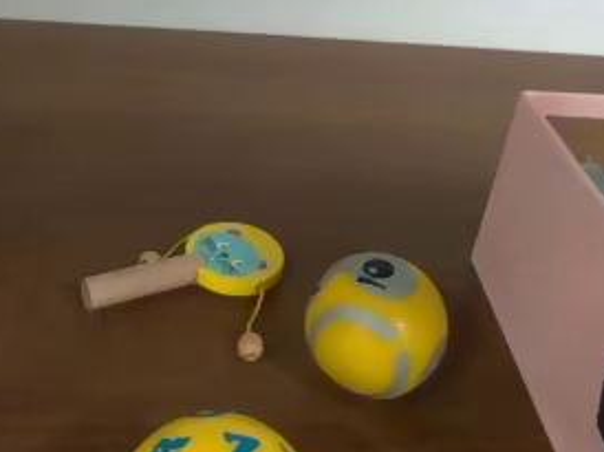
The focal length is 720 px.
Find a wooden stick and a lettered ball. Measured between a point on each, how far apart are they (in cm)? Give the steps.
Wooden stick: at (142, 281), depth ≈ 33.1 cm
Lettered ball: at (378, 316), depth ≈ 27.3 cm
Gap across the image ≈ 10.0 cm
Depth gap = 33.1 - 27.3 = 5.8 cm
Total distance = √(gap across the image² + depth gap²) = √(10.0² + 5.8²) = 11.6 cm
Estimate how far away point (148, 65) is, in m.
0.550
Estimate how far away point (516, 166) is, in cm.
33.0
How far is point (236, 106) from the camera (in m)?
0.505
